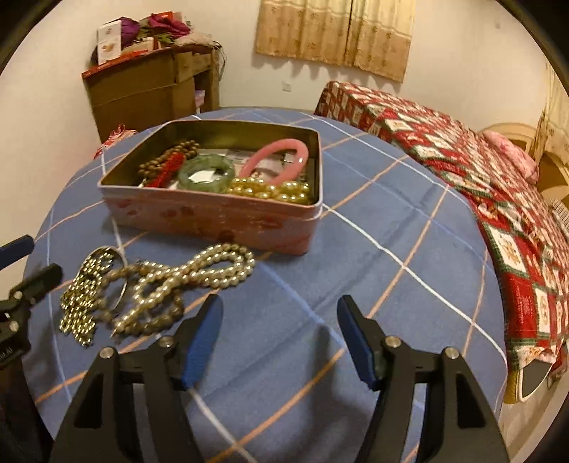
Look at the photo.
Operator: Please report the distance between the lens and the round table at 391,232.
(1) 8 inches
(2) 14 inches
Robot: 1
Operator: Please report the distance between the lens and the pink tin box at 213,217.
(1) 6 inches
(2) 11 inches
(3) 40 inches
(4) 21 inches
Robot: 1
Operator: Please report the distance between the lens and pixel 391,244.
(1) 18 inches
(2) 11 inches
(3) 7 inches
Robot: 3
